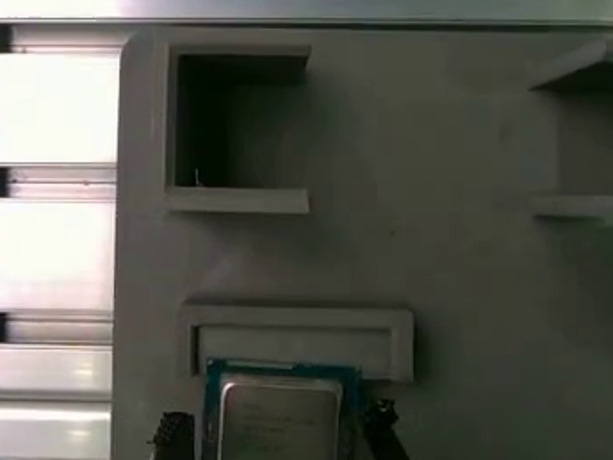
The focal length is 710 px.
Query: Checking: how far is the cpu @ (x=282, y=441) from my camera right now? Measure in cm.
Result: About 17.4 cm.
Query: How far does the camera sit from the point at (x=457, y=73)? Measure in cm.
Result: The point at (x=457, y=73) sits about 18.7 cm away.
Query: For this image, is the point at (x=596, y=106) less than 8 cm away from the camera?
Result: no
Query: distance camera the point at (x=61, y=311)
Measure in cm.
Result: I'd estimate 19.0 cm.
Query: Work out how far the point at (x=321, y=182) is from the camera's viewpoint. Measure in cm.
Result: It's about 18.6 cm away.
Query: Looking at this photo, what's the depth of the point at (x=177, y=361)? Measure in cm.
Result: That's 17.5 cm.
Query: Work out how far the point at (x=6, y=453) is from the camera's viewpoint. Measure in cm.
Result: About 19.0 cm.
